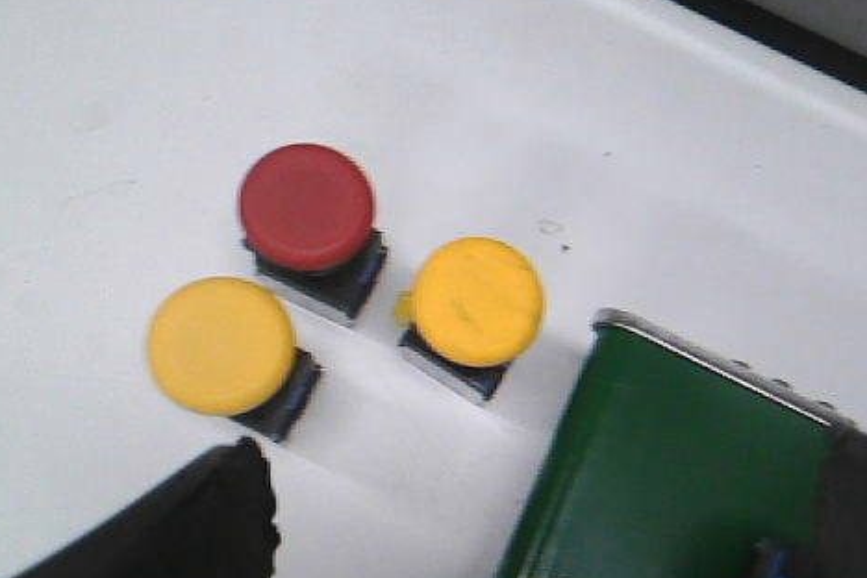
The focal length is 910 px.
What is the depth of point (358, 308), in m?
0.313
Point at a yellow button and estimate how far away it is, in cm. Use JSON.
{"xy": [223, 334], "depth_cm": 24.6}
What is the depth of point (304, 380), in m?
0.291
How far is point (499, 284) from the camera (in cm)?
26.0
